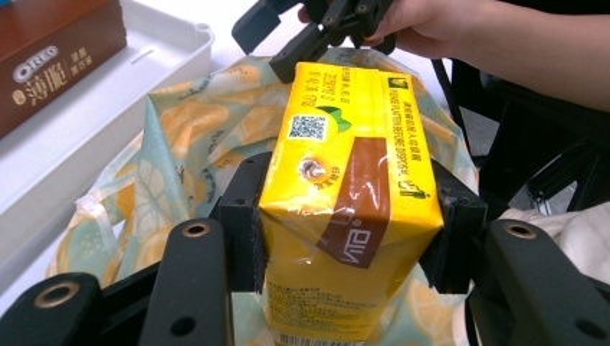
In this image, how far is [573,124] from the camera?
36.4 cm

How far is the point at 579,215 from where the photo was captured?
282mm

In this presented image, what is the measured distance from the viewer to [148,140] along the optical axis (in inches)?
6.04

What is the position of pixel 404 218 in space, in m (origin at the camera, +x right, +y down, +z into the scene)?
(0.021, 0.010, 0.067)

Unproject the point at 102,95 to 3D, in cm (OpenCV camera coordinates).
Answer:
(-18.4, -7.0, 28.3)

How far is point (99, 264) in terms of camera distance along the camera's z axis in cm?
14.8

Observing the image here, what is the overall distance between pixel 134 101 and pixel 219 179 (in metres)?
0.087

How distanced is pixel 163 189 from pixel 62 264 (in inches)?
2.07

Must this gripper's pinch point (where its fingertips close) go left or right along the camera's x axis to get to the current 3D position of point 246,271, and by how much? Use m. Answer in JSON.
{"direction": "left", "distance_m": 0.024}

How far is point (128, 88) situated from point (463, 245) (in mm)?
319

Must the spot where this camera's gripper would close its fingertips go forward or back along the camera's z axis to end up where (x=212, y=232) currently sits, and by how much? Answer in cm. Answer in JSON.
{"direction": "back", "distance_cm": 4.3}

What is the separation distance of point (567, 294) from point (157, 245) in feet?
0.480

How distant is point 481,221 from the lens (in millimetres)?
71

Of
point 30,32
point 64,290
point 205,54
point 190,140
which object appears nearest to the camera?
point 64,290

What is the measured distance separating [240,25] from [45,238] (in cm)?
19.7

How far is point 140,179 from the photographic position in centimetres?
15.7

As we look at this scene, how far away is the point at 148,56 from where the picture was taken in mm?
331

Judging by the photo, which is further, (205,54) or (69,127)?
(205,54)

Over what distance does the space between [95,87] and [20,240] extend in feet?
0.520

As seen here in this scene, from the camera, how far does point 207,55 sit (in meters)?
0.317

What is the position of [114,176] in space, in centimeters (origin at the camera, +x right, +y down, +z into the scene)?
(-11.6, 0.2, 18.8)

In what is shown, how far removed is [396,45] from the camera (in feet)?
0.958

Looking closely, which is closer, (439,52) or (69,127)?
(69,127)

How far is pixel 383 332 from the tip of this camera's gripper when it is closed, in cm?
9.0

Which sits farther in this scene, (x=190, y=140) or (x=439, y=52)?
(x=439, y=52)

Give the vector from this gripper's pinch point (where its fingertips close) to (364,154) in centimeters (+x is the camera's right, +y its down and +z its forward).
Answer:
(0.5, -0.6, -3.2)

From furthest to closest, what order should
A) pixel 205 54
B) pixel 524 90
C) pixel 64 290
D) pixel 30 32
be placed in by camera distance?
pixel 524 90
pixel 205 54
pixel 30 32
pixel 64 290
